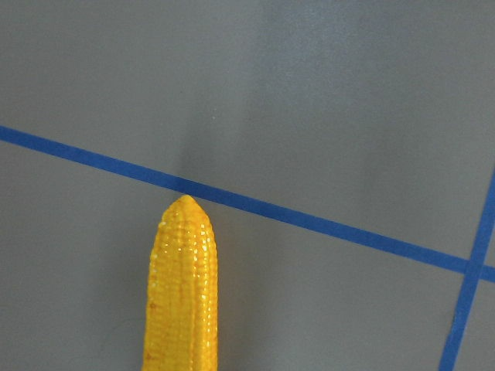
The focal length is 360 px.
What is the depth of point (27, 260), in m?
0.254
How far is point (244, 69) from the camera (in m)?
0.248
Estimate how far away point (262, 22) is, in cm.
24.8
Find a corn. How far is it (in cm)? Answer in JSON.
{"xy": [181, 342], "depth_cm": 21.0}
